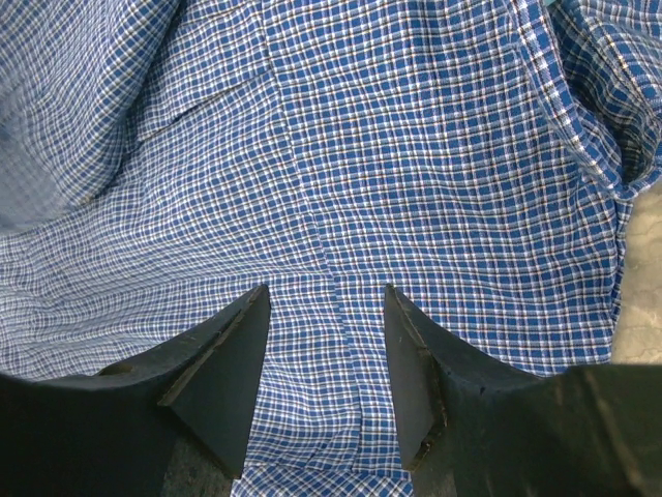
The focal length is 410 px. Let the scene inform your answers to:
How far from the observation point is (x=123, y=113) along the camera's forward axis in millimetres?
252

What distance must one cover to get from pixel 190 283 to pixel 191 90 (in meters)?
0.130

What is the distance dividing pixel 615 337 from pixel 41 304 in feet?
1.482

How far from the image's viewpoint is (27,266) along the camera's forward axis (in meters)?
0.375

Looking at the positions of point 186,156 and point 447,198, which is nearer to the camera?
point 447,198

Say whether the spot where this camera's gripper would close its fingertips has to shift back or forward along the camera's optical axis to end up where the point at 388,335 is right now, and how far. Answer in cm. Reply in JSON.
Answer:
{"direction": "back", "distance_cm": 2.0}

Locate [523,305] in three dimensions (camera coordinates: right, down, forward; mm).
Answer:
(91, 29, 198)

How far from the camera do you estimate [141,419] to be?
56 mm

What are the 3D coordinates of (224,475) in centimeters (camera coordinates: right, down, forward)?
(-2.7, 5.4, 9.4)

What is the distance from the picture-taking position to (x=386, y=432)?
0.238 m

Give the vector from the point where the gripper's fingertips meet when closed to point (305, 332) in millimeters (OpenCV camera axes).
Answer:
(-16, 36, 106)

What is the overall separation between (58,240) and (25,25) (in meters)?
0.165

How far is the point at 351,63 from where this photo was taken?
198mm

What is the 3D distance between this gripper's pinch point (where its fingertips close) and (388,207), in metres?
0.083

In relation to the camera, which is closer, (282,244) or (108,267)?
(282,244)

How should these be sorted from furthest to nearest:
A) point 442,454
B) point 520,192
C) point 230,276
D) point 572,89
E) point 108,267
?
point 108,267 → point 230,276 → point 520,192 → point 572,89 → point 442,454

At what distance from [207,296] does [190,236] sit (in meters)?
0.045

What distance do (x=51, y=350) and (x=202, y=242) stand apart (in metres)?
0.248

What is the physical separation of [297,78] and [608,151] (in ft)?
0.484

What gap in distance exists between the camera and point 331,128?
21.5cm

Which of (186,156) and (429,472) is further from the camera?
(186,156)

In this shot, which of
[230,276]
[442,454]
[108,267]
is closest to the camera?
[442,454]

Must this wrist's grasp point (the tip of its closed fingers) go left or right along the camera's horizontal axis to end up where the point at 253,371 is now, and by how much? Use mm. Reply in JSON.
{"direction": "left", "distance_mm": 21}

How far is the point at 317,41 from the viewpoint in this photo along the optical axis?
0.201 m

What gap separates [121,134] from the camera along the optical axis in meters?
0.264

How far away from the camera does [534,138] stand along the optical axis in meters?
0.180

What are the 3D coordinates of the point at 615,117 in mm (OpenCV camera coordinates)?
(109, -51, 159)
